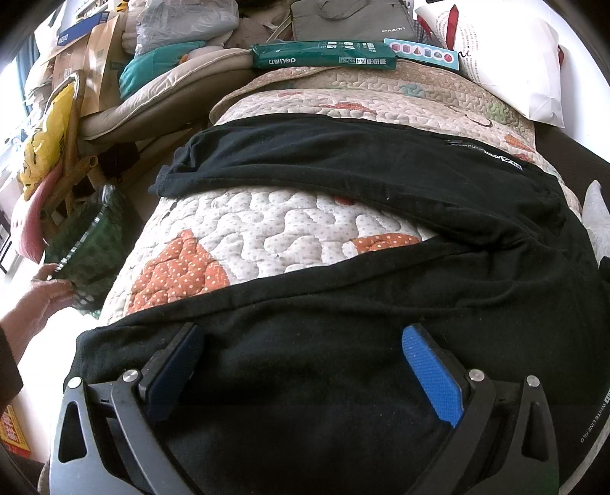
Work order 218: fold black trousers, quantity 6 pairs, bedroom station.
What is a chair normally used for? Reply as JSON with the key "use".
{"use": "sitting"}
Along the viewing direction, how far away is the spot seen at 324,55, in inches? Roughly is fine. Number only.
14
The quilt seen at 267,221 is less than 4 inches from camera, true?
no
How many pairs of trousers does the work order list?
The work order lists 6 pairs of trousers.
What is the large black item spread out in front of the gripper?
A black garment
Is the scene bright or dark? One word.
Bright
